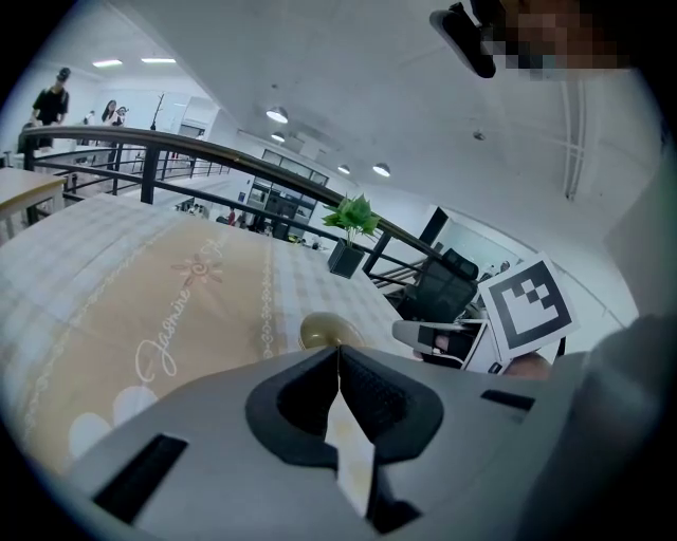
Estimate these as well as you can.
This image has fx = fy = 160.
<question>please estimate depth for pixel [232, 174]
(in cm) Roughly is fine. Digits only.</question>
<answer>483</answer>
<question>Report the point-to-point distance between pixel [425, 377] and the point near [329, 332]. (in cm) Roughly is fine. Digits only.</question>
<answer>25</answer>
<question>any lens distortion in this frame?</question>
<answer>Yes, strong fisheye with dark corners.</answer>
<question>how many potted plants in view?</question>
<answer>There is one potted plant.</answer>
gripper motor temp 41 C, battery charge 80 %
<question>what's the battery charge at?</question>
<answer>80 %</answer>
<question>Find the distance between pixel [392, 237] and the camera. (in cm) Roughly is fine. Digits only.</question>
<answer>109</answer>
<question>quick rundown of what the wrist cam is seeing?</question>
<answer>The gripper is over a table covered with a beige and checked cloth, with a rounded olive-coloured object just past the jaw tips. Behind it are a dark railing and a large white room with people in the background. A second device with a black-and-white square marker is off to the right.</answer>
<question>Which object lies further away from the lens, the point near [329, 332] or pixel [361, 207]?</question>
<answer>pixel [361, 207]</answer>
